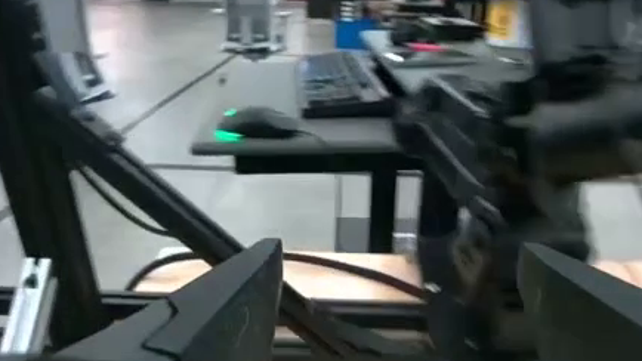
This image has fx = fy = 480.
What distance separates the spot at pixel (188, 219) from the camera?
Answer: 35.7 cm
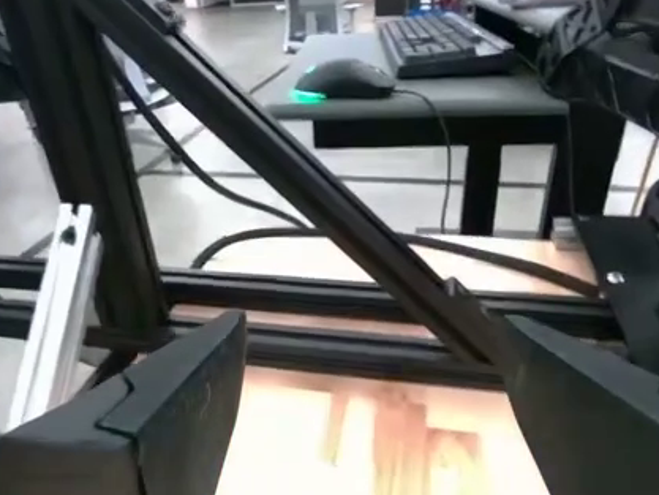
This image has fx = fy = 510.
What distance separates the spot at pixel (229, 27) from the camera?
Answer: 504.0 cm
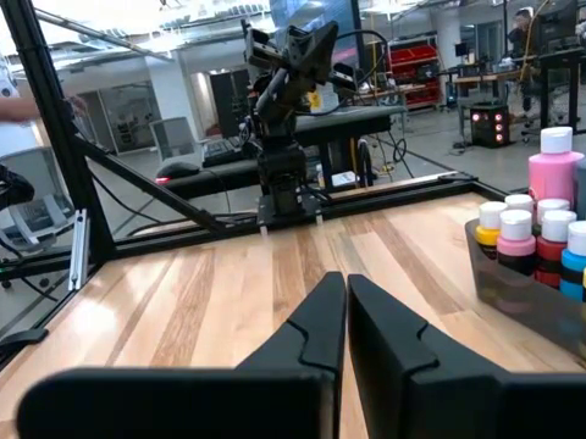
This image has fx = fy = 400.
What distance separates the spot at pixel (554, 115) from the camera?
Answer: 434.7 cm
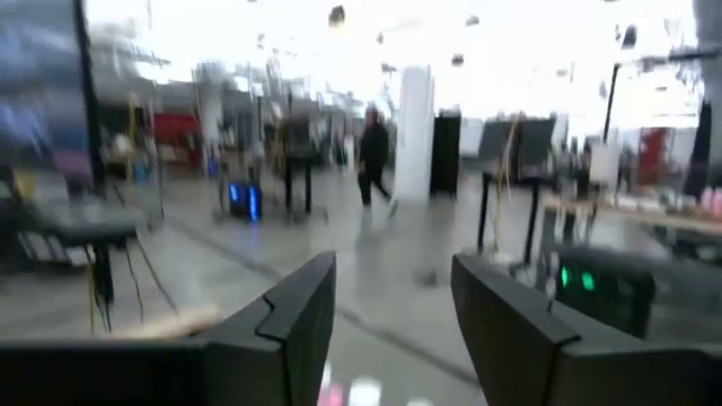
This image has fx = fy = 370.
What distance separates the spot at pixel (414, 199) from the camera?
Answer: 598.5 cm
